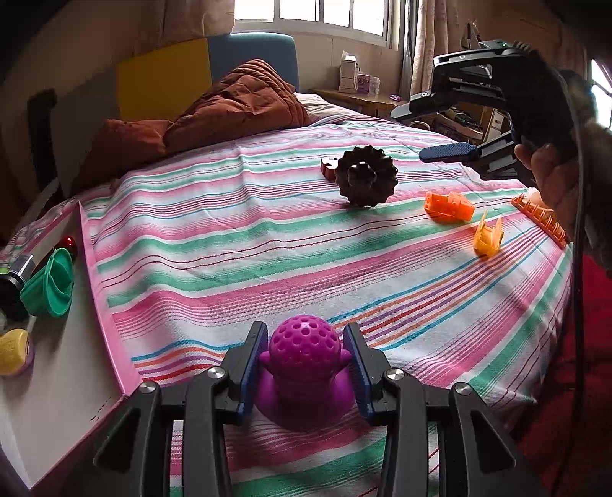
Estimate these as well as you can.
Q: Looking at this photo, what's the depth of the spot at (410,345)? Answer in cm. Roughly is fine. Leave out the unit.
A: 12
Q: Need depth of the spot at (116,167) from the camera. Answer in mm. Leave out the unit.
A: 285
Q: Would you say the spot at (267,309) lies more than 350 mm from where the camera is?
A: No.
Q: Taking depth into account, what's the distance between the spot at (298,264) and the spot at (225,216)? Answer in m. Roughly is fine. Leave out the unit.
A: 0.09
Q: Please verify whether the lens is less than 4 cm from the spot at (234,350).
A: No.
